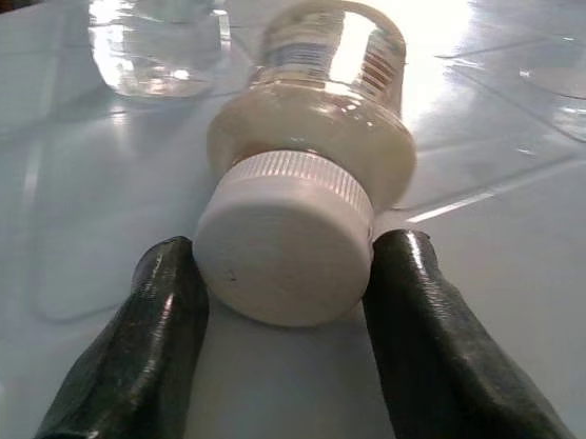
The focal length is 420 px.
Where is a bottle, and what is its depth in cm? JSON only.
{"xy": [313, 147], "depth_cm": 9.9}
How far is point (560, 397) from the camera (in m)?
0.081
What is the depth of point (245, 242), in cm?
8.9
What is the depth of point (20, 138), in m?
0.165
